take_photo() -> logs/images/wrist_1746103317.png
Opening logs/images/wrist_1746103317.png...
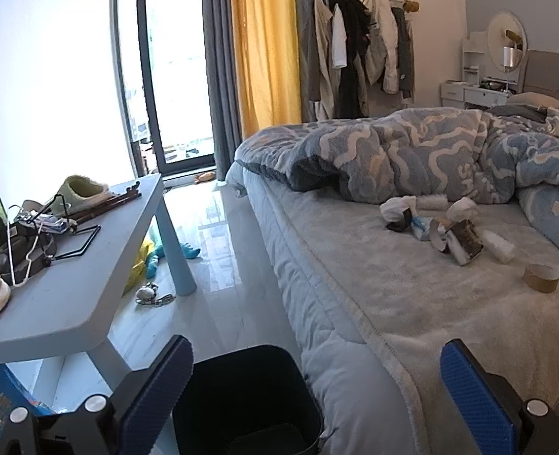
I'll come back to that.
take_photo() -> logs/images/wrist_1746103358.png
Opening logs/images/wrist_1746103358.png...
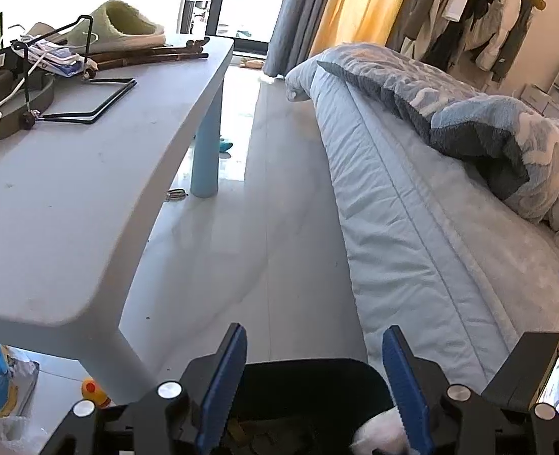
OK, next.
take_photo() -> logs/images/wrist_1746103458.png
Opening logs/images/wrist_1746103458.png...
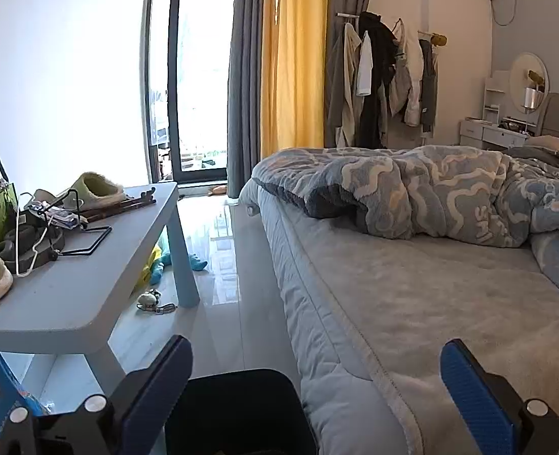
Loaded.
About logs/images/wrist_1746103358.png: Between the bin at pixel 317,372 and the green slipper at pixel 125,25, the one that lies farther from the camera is the green slipper.
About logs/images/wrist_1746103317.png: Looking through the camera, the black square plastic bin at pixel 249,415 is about 58.4 centimetres away.
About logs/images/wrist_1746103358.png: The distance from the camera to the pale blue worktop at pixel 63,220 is 18.9 centimetres.
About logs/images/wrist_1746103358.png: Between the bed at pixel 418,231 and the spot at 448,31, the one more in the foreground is the bed at pixel 418,231.
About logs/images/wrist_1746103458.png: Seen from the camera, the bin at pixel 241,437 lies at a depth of 55.6 centimetres.
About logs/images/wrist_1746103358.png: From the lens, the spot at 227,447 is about 44.7 centimetres away.
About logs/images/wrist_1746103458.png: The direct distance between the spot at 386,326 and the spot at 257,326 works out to 71.7 centimetres.
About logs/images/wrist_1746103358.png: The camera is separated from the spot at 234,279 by 72.8 centimetres.
